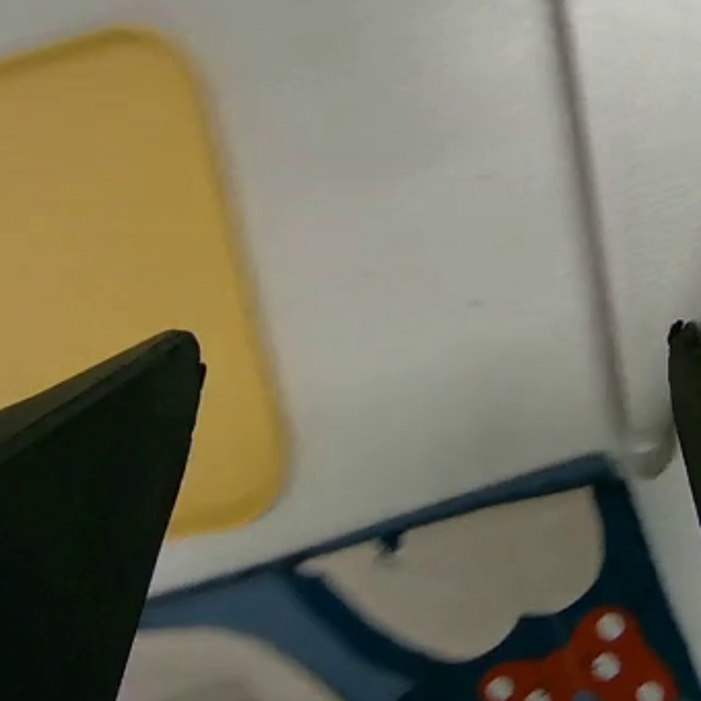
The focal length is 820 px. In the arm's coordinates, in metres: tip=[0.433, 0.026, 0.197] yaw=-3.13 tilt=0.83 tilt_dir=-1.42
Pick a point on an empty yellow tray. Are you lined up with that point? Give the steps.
Empty yellow tray: at (5, 256)
Where the gripper would land if lowered vertically: (521, 260)
Error right in the image ≈ -0.234 m
Error up in the image ≈ 0.003 m
Image right, in the arm's axes = (cos(yaw), sin(yaw)) = (cos(-3.13), sin(-3.13)) = (-1.000, -0.012)
Image up, in the arm's axes = (-sin(yaw), cos(yaw)) = (0.012, -1.000)
Move = error right · image right + error up · image up = -0.234 · (-1.000, -0.012) + 0.003 · (0.012, -1.000) = (0.234, 0.000) m
Goal = tip + move = (0.433, 0.026) + (0.234, 0.000) = (0.667, 0.026) m
Distance to move = √(0.234² + 0.000²) = 0.234 m
Lined up (within 0.02 m)? 0.234 ≥ 0.02, so no
